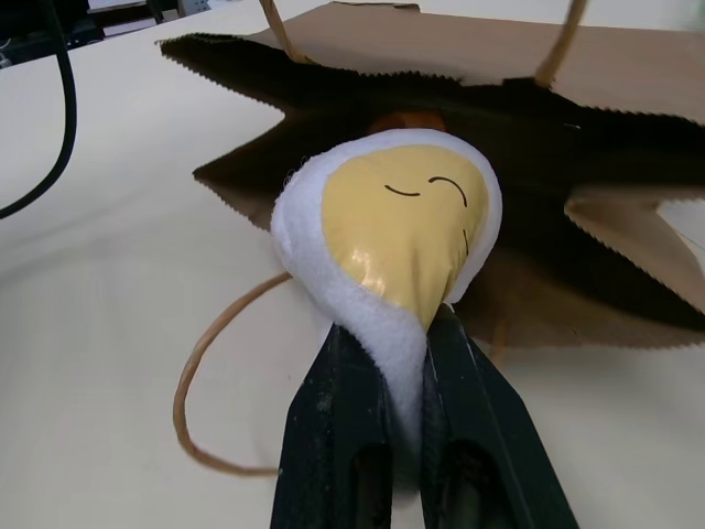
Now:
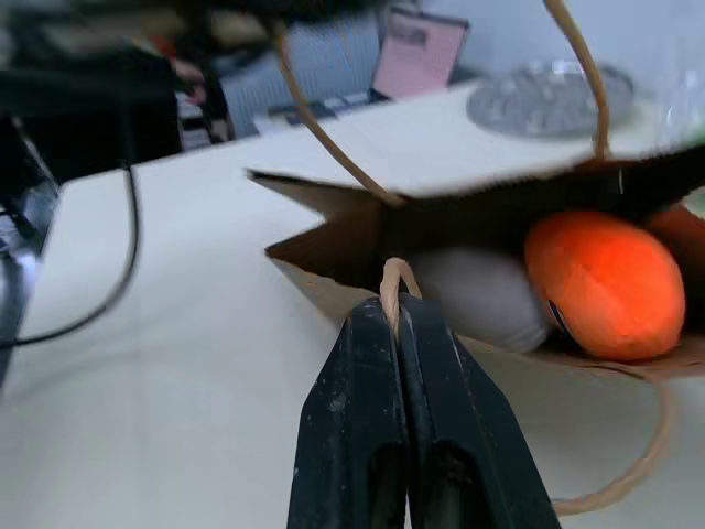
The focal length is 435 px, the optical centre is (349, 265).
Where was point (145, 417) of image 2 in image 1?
[104, 320]
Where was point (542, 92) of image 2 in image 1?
out of view
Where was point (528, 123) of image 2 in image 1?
out of view
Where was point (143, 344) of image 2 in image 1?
[92, 241]
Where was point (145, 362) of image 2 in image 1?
[97, 261]
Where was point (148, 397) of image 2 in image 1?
[104, 298]
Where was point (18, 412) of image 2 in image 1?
out of view
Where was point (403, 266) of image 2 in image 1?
on the gripper
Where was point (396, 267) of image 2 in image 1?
on the gripper
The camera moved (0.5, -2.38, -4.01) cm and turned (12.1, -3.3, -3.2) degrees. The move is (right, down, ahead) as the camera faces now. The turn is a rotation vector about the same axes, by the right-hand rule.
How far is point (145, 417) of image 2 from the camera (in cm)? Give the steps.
Match in image 1: (104, 320)
Lens distortion: small
Corrected for the turn = (104, 320) rotated by (-12.1, 3.3, 3.2) degrees = (120, 400)
Shift in x = 120 - 145 = -25 px
Pixels from centre = 120 - 349 = -229 px
Depth = (focal length × move right - pixels from centre × move ahead) / shift = (435 × 0.5 - (-229) × (-4.01)) / (-25) = (217.5 - 918.29) / (-25) = -700.79 / (-25) = 28.0 cm
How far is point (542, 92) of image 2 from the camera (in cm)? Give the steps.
Match in image 1: out of view, so can't triangulate
Depth ≈ 64.2 cm
